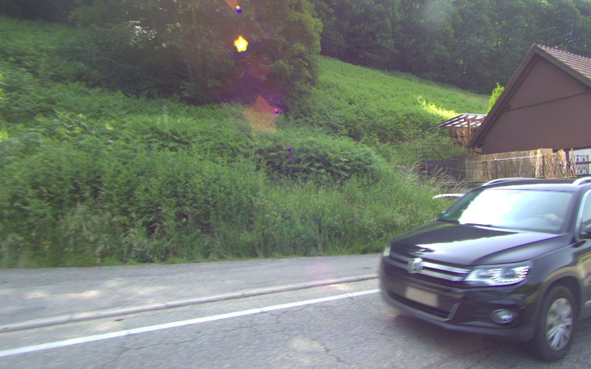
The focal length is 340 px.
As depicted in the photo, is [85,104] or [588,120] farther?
[588,120]

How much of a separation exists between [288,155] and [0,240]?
7136mm

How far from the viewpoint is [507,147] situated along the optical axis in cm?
1808

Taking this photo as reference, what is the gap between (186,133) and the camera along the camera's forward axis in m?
10.9

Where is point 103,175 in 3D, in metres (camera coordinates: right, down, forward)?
(-4.14, -0.18, 7.45)

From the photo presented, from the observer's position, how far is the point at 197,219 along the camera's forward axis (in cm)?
793

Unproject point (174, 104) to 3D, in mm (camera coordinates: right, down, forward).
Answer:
(-4993, -3174, 14243)

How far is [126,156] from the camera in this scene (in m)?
8.27

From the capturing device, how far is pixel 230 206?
8062 millimetres

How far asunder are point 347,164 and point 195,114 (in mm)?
6833

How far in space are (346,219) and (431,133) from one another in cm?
1501

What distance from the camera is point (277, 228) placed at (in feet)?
26.2

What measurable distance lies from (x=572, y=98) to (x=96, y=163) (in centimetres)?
1914

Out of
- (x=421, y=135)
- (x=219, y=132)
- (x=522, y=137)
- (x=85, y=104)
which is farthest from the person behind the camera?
(x=421, y=135)

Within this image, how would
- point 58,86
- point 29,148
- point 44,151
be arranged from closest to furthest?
point 44,151 < point 29,148 < point 58,86

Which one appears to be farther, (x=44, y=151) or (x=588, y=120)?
(x=588, y=120)

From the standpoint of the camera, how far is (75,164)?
7555 millimetres

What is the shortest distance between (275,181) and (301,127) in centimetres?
580

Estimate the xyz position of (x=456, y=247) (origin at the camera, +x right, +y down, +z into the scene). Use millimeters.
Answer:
(1853, 696, 3874)

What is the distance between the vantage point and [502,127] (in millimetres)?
18338

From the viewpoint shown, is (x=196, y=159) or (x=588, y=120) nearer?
(x=196, y=159)

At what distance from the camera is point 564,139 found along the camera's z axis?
15.7 metres

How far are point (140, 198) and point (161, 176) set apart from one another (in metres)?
0.72
